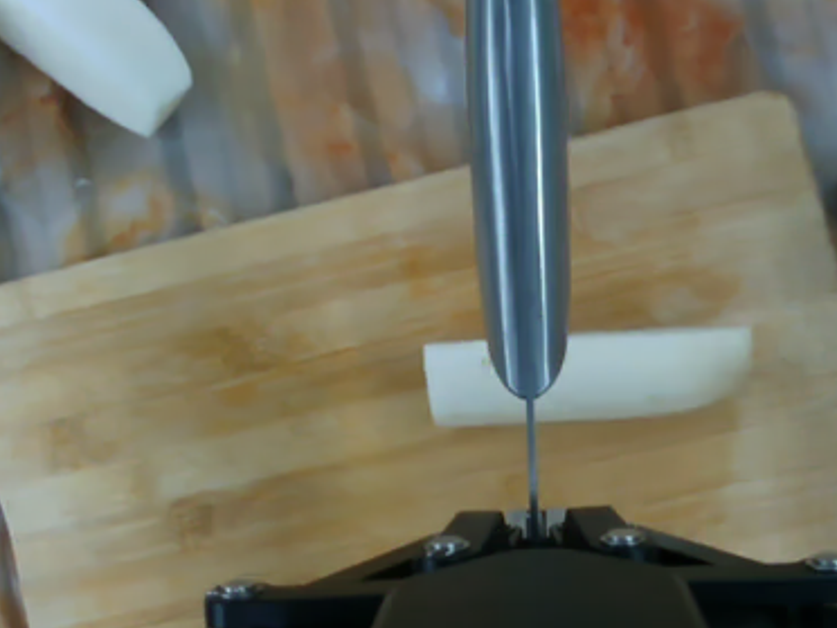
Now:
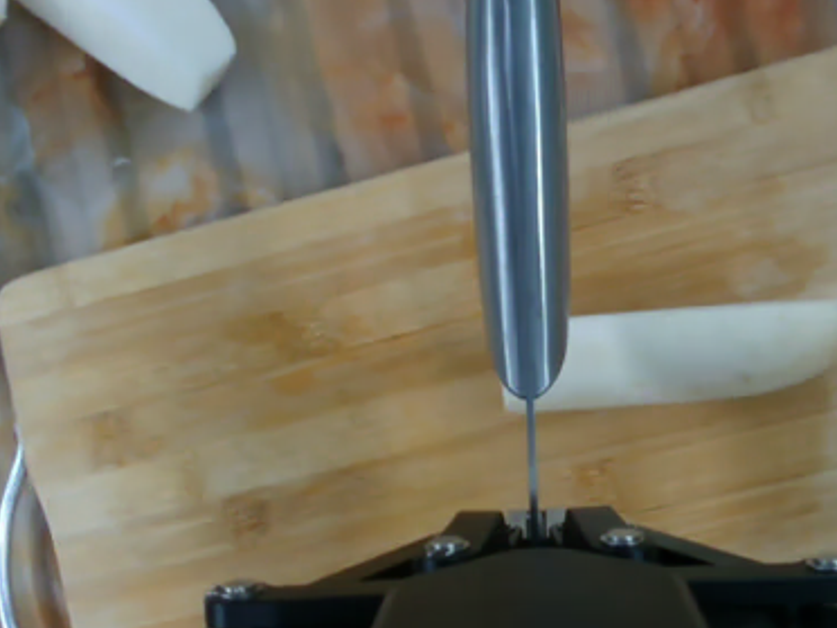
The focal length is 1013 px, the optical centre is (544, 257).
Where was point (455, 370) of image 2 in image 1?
[391, 385]
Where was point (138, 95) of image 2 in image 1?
[100, 120]
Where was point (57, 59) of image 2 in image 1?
[25, 85]
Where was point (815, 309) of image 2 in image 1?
[723, 336]
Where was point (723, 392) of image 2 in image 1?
[638, 412]
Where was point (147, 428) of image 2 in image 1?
[100, 435]
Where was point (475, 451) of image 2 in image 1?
[409, 463]
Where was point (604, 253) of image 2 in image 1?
hidden
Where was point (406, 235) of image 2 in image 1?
[349, 258]
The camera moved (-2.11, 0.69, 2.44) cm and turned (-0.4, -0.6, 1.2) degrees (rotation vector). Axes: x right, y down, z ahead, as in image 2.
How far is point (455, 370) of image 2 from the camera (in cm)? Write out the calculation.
In image 1: (391, 385)
Lens distortion: small
With the camera's turn undone = (391, 385) rotated by (0.4, 0.6, -1.2) degrees = (405, 381)
Disparity in x = 405 - 455 = -50 px
Pixels from centre = 405 - 544 = -139 px
Depth = (focal length × move right - pixels from centre × move ahead) / disparity = (1013 × (-2.11) - (-139) × 2.44) / (-50) = (-2137.43 - (-339.16)) / (-50) = -1798.27 / (-50) = 36.0 cm
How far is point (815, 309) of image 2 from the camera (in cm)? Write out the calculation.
In image 1: (723, 336)
Lens distortion: small
With the camera's turn undone = (723, 336) rotated by (0.4, 0.6, -1.2) degrees = (735, 325)
Disparity in x = 735 - 815 = -80 px
Pixels from centre = 735 - 544 = 191 px
Depth = (focal length × move right - pixels from centre × move ahead) / disparity = (1013 × (-2.11) - 191 × 2.44) / (-80) = (-2137.43 - 466.04) / (-80) = -2603.47 / (-80) = 32.5 cm
